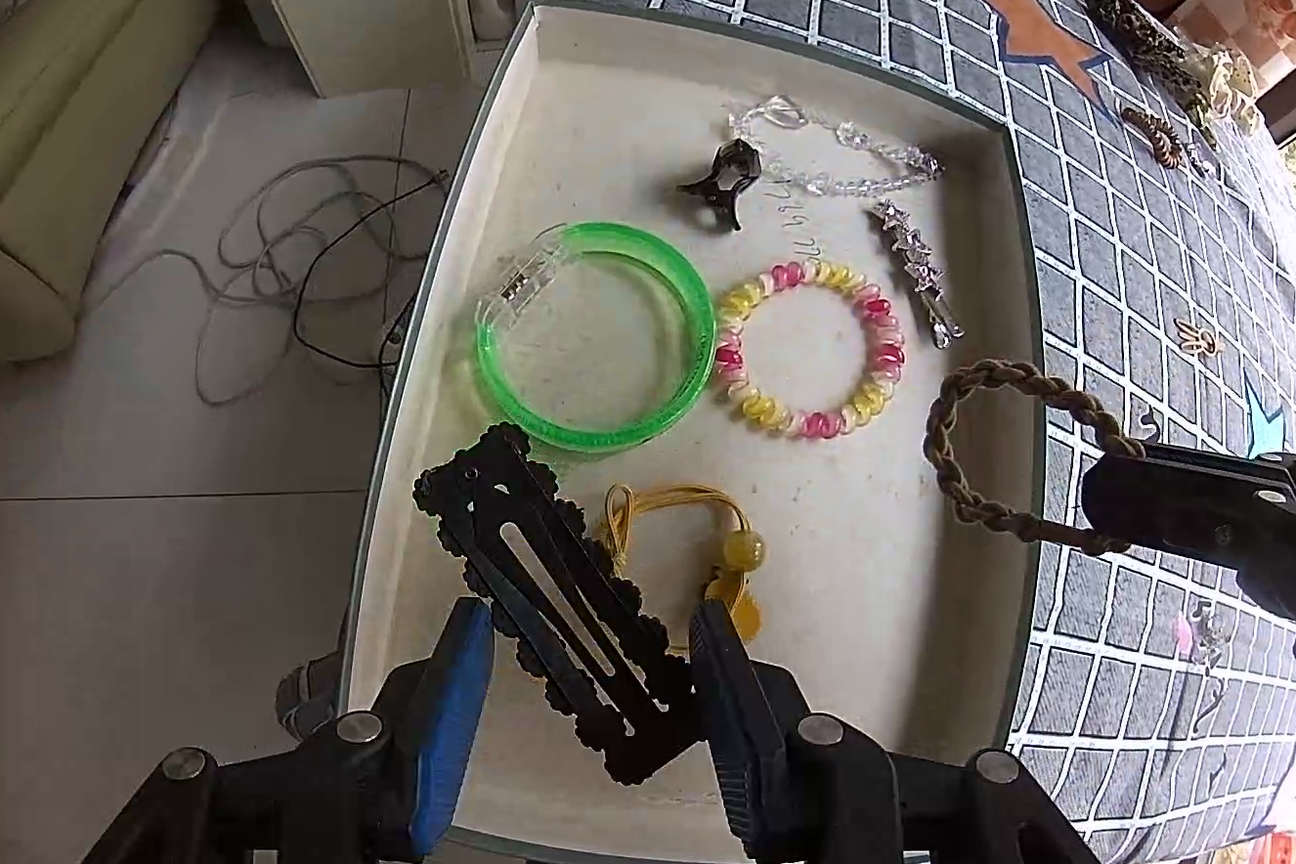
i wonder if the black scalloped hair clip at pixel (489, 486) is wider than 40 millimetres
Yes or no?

no

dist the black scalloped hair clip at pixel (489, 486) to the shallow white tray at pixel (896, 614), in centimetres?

15 centimetres

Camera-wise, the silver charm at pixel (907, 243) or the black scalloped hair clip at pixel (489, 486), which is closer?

the black scalloped hair clip

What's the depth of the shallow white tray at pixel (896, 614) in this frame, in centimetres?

19 centimetres

